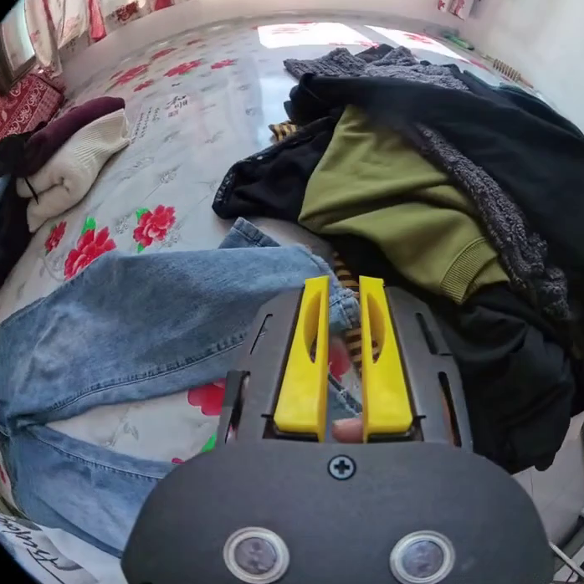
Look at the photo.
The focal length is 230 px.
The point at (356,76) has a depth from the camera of 28.7 centimetres.
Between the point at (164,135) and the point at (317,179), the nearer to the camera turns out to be the point at (317,179).
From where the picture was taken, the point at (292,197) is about 31.2 centimetres away.
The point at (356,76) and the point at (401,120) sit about 12.0 centimetres from each other.
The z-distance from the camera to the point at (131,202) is 38.7 centimetres.
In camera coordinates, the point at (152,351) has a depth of 27.9 centimetres.
